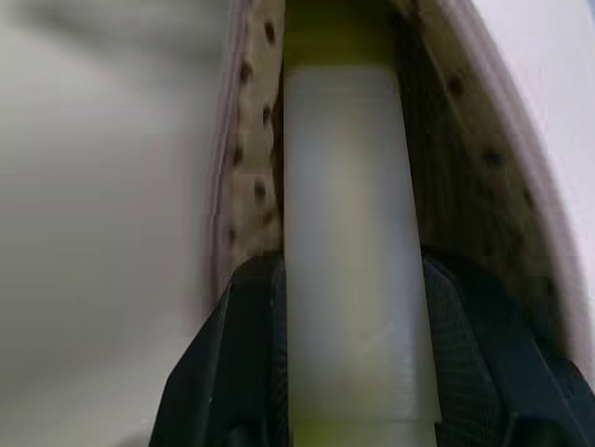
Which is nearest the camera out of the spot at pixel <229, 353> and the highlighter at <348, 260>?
spot at pixel <229, 353>
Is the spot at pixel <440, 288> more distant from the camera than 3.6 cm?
yep
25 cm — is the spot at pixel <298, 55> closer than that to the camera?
yep
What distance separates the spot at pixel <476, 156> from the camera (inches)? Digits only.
4
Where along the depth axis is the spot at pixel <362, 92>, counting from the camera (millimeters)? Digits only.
104
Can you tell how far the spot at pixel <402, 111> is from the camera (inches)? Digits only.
4
